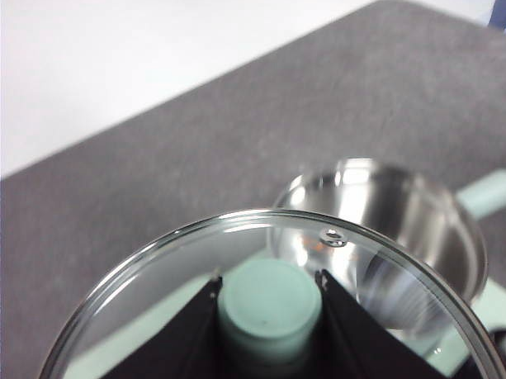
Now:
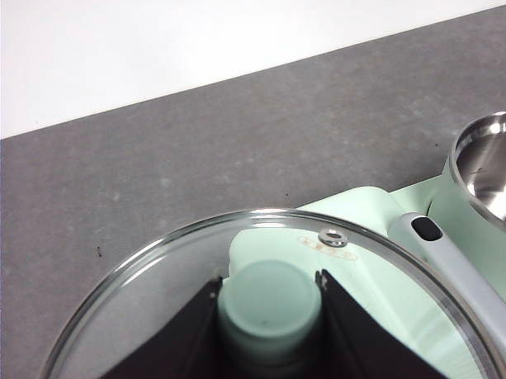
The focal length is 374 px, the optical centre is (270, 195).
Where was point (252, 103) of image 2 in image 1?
[86, 176]
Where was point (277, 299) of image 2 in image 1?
moved
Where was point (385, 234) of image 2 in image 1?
hidden
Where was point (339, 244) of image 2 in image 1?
moved
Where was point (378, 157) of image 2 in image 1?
hidden
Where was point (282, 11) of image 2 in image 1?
[98, 69]
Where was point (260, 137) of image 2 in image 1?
[98, 217]
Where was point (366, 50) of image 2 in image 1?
[206, 92]
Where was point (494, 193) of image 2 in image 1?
[330, 248]
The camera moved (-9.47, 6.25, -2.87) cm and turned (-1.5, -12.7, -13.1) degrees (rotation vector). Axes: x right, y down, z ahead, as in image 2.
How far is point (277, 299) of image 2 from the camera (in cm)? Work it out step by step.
Match in image 1: it moved, so can't triangulate
Depth: about 10.3 cm
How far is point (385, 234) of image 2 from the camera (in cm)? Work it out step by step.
Match in image 1: hidden, so can't triangulate
Depth: about 32.4 cm
